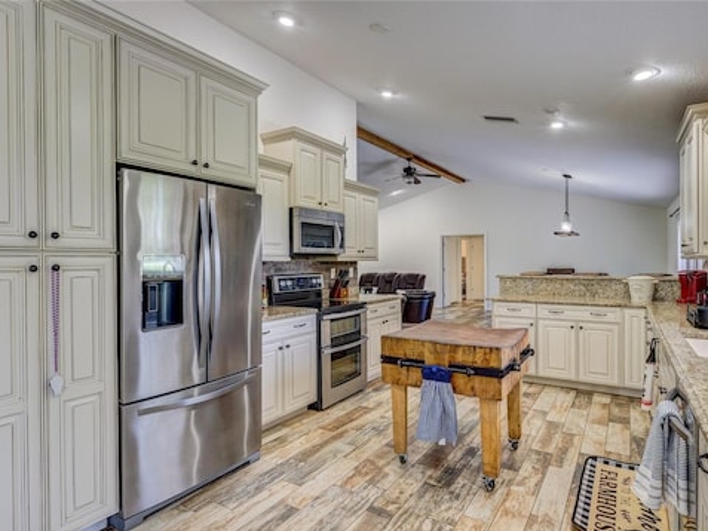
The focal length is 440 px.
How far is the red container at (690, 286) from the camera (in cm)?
393.6
